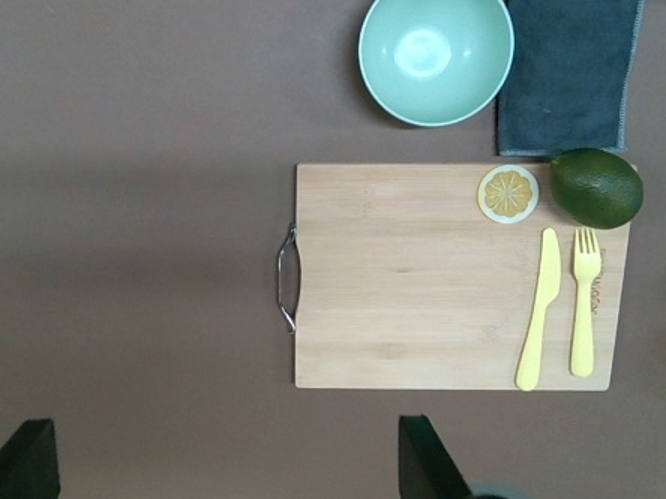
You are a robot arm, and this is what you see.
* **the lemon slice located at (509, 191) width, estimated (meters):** 0.059
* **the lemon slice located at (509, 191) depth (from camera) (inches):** 22.1
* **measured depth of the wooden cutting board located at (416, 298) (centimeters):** 58.8
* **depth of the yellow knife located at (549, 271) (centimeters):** 57.7
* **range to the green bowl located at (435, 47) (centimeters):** 54.2
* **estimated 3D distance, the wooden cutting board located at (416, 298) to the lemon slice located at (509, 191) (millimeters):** 140
